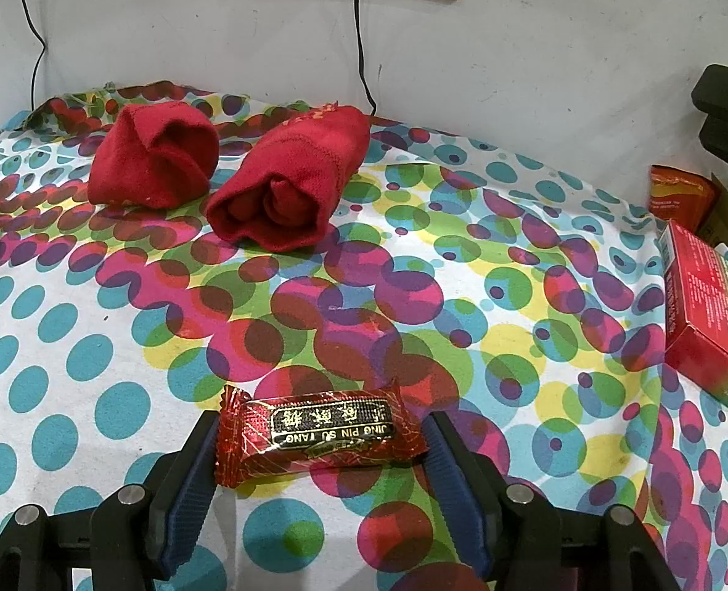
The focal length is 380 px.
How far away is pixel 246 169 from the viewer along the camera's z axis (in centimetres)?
15.9

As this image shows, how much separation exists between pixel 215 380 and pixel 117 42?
35.0 centimetres

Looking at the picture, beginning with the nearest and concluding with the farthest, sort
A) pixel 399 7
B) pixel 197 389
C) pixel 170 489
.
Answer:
pixel 170 489, pixel 197 389, pixel 399 7

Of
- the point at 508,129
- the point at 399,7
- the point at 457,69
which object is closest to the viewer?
the point at 399,7

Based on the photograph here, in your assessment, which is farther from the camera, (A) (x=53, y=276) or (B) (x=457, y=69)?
(B) (x=457, y=69)

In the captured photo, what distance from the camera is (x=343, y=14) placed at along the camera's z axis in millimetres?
221

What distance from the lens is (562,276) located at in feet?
0.595

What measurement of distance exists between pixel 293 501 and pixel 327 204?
113mm

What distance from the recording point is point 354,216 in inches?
7.92

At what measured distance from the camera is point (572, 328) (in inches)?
6.32

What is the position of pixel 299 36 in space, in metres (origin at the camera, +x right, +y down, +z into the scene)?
(-0.042, -0.200, 0.239)

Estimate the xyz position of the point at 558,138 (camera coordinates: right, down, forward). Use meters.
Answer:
(0.155, -0.123, 0.252)

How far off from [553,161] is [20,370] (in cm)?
37.1

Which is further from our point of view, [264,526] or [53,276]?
[53,276]

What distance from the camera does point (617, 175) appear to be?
10.02 inches

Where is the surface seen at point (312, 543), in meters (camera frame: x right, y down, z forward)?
(-0.014, 0.074, 0.095)

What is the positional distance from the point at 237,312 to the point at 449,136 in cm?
21.2

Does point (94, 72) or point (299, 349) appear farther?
point (94, 72)

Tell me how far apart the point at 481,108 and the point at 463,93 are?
0.058 ft

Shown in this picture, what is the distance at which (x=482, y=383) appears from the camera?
139 mm

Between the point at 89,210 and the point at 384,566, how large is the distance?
256 mm

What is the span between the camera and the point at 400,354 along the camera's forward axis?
0.474ft

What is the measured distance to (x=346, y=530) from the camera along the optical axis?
9.9 centimetres
